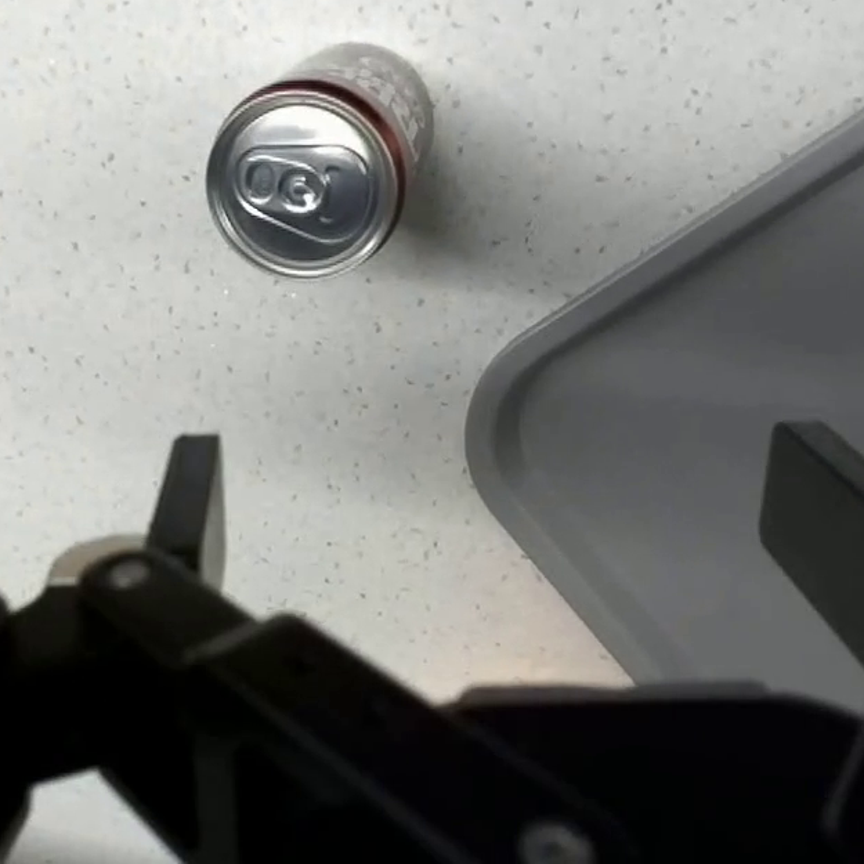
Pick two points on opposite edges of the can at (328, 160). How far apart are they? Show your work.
Real size ≈ 5.3 cm
Edge pixels: (228, 117), (407, 194)
Size in pixels = √((407 − 228)² + (194 − 117)²) = 195 px
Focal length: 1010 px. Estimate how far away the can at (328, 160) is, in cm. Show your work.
Distance = focal length × real size / size in pixels = 1010 × 5.3 / 195 = 27.5 cm
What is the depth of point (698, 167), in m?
0.357
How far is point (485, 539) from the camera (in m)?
0.432
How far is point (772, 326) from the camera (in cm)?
37.1
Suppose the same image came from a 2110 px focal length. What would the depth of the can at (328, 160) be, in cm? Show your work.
Distance = focal length × real size / size in pixels = 2110 × 5.3 / 195 = 57.3 cm
